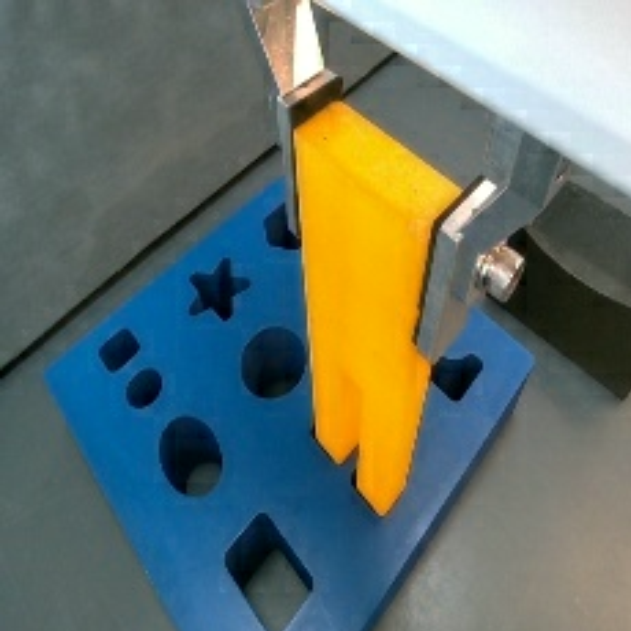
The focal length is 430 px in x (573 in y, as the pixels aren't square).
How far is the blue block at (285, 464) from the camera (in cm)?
25.8
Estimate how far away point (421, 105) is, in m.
0.490
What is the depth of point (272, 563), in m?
0.266
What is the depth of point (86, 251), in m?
0.361
